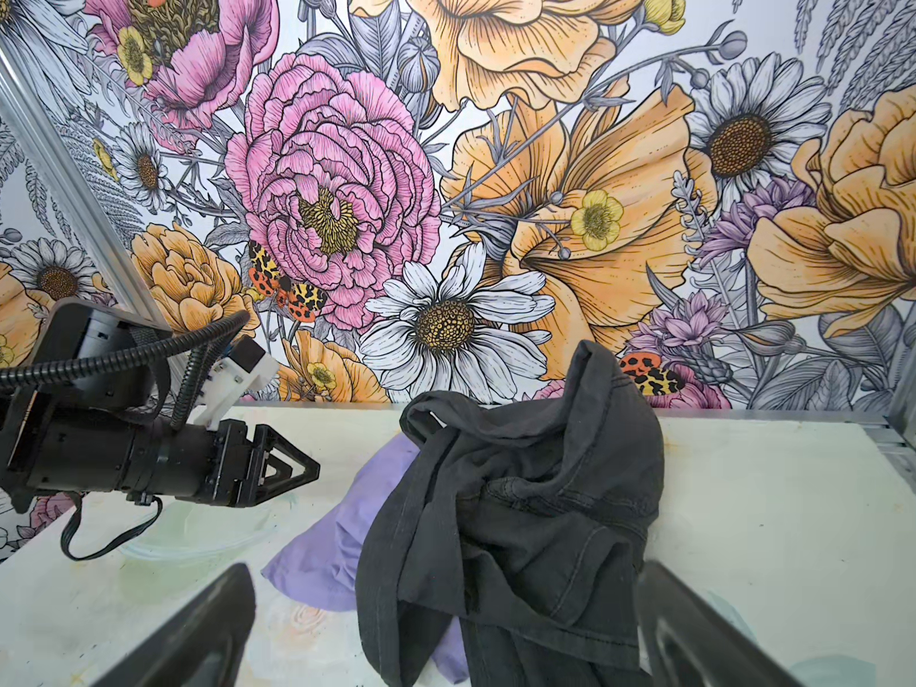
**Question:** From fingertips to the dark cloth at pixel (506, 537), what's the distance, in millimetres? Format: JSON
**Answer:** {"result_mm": 259}

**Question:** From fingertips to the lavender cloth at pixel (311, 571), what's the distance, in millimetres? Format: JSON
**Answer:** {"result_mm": 407}

